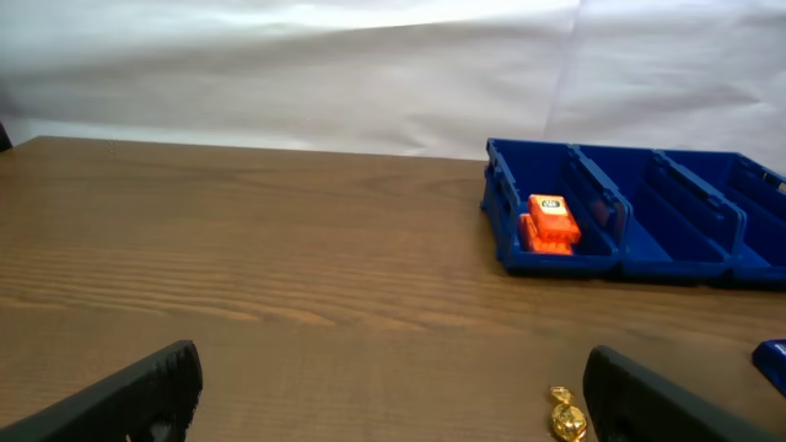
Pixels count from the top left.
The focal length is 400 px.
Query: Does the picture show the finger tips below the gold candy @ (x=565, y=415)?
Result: No
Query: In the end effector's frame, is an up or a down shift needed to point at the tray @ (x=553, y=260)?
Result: Down
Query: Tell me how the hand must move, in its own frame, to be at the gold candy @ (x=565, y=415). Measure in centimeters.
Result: 11.4 centimeters right / 15.2 centimeters down / 10.6 centimeters forward
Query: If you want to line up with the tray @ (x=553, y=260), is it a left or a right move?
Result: Right
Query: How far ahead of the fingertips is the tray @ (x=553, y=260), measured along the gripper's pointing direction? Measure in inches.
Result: Around 9.7 inches
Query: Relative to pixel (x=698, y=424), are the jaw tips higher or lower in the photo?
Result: Higher
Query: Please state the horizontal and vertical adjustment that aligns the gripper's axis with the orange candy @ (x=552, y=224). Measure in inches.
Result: 6.1 inches right / 3.9 inches down
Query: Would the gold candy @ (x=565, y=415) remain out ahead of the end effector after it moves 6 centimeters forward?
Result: Yes
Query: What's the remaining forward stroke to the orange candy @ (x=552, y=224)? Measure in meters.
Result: Around 0.281 meters
